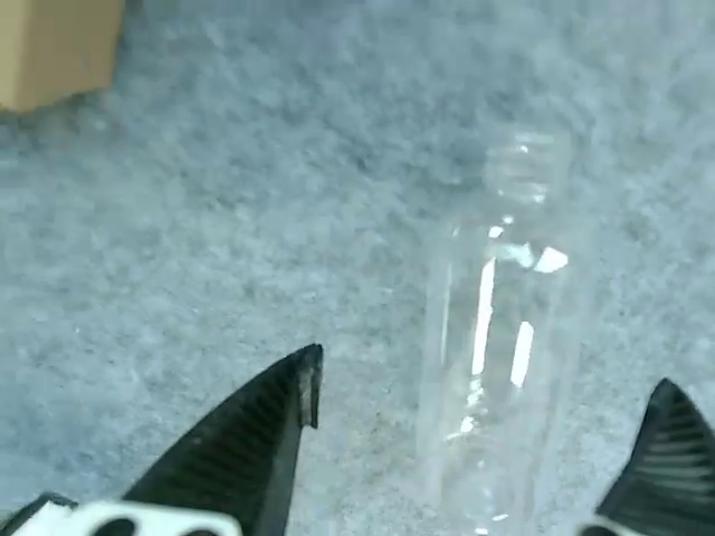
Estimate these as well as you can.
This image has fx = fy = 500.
(1) What's the range from the camera to the point at (56, 55), in millimetres? A rough figure will do.
Solution: Roughly 105 mm from the viewpoint.
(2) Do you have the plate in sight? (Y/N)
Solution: N
(3) Who's farther from the camera here, the flat-lying bottle or the point at (18, 438)? If it isn't there, say not visible.
Solution: The point at (18, 438), by depth.
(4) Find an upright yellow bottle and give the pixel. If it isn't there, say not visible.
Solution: not visible
